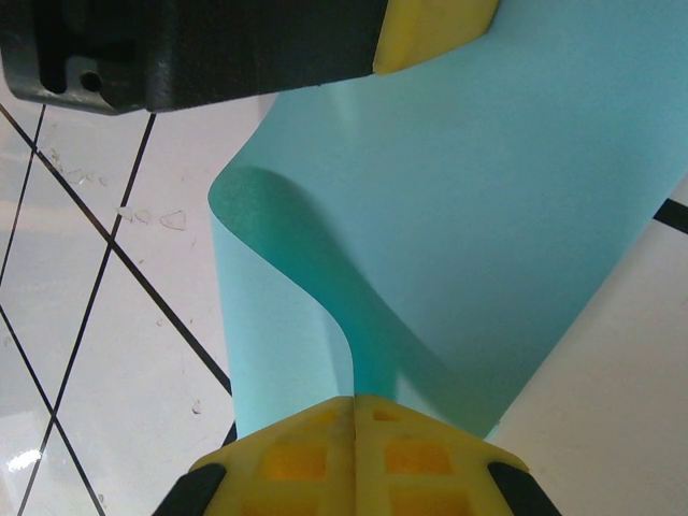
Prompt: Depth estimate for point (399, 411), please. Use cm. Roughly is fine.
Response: 8 cm

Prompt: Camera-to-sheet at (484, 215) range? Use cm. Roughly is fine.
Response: 9 cm

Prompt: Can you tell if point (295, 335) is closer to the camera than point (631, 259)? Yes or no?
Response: no

